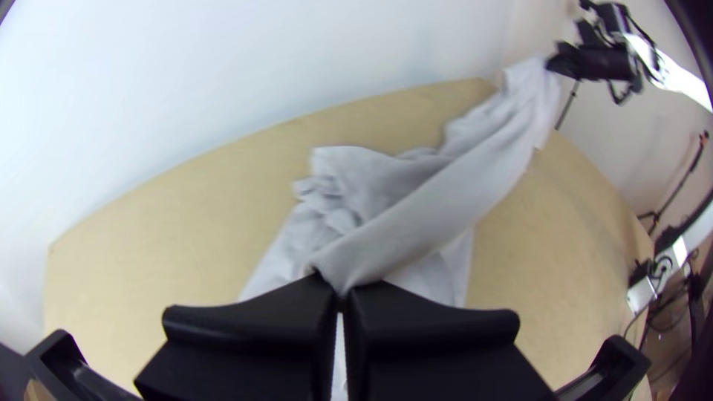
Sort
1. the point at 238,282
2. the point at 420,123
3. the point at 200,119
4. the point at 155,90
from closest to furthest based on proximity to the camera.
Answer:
the point at 238,282 → the point at 155,90 → the point at 200,119 → the point at 420,123

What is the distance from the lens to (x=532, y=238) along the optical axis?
294 mm

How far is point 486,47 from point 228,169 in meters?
0.877

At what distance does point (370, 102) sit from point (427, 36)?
252 mm

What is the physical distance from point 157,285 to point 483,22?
99.7cm

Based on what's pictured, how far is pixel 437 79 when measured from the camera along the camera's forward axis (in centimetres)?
64.1

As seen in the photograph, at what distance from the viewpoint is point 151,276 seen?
0.835 ft

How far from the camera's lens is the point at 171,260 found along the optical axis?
0.892 feet

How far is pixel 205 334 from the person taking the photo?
3.7cm

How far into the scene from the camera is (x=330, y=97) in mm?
501

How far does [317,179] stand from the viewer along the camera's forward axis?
0.348 meters

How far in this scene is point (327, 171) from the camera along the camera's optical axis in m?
0.352

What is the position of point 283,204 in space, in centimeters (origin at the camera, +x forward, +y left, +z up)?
(33.1, 7.4, -0.1)

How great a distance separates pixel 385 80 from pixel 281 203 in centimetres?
39.9

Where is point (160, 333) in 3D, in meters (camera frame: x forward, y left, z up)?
(0.211, 0.205, -0.148)

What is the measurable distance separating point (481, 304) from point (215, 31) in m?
0.509

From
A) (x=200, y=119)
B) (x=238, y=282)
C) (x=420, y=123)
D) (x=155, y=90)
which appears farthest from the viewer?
(x=420, y=123)

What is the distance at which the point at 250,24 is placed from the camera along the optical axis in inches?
12.18

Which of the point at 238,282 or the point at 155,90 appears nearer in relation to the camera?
the point at 238,282

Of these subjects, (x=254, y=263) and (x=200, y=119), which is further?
(x=200, y=119)

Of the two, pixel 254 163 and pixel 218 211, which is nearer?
pixel 218 211

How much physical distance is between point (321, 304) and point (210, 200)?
32.9 cm

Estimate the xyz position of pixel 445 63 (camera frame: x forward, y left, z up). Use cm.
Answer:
(60.7, -29.8, 39.8)
